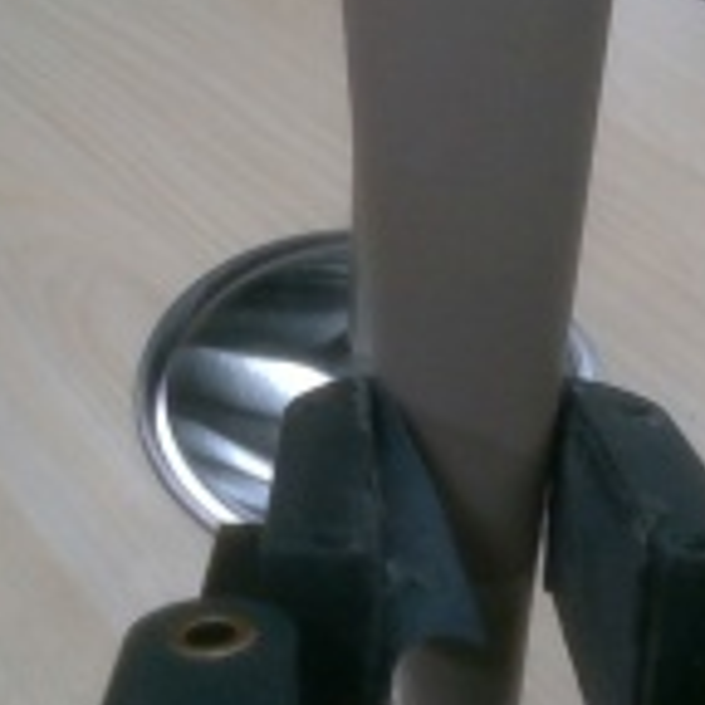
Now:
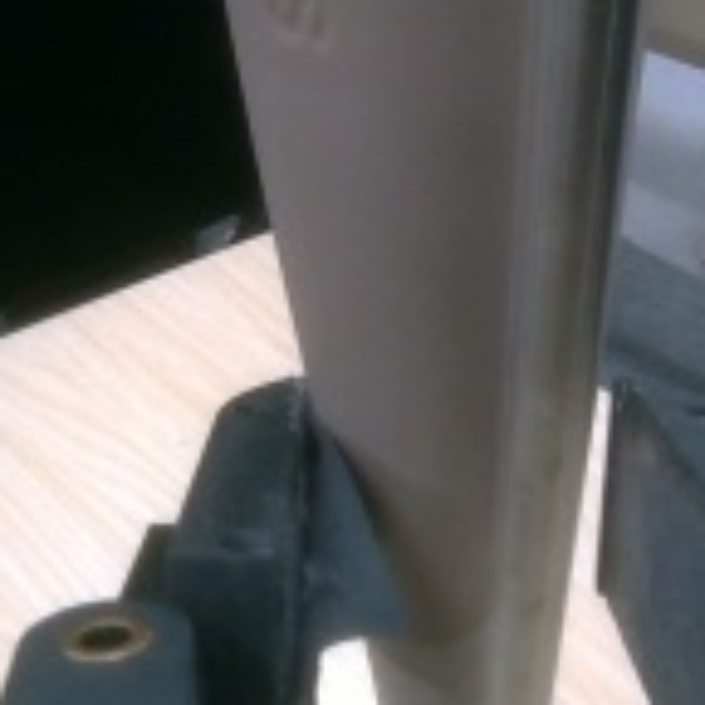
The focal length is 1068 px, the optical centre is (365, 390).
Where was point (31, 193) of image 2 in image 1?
out of view
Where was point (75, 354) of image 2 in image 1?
out of view
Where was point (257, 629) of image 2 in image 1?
on the gripper
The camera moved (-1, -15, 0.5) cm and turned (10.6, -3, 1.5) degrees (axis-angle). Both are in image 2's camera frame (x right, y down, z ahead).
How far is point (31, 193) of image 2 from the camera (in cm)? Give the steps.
Match in image 1: out of view, so can't triangulate
Depth ≈ 86.7 cm
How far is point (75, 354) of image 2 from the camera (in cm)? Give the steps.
Match in image 1: out of view, so can't triangulate
Depth ≈ 63.0 cm
